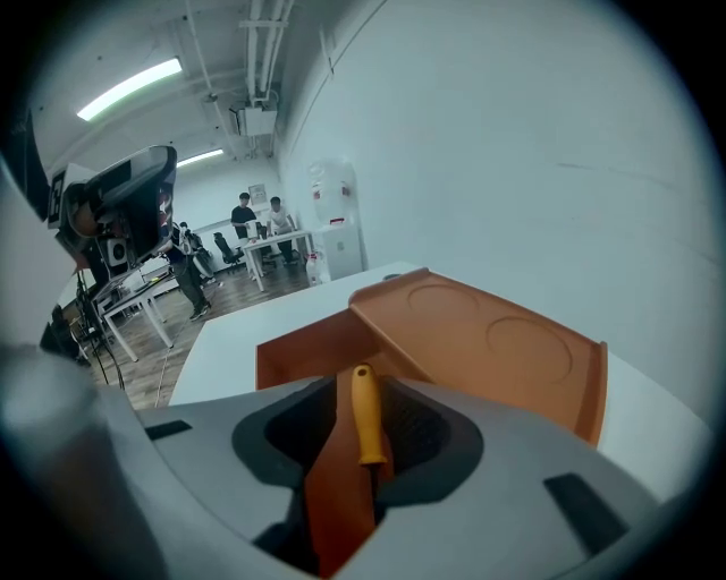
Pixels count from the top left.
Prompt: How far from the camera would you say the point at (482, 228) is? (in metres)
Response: Somewhere near 0.492 metres.

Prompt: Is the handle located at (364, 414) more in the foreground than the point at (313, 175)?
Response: yes

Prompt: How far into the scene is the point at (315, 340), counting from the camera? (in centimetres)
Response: The point at (315, 340) sits about 20.1 centimetres away.

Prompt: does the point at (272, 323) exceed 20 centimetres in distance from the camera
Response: yes

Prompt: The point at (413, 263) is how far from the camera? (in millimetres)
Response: It's 868 millimetres away.

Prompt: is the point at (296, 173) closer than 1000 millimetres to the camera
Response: no

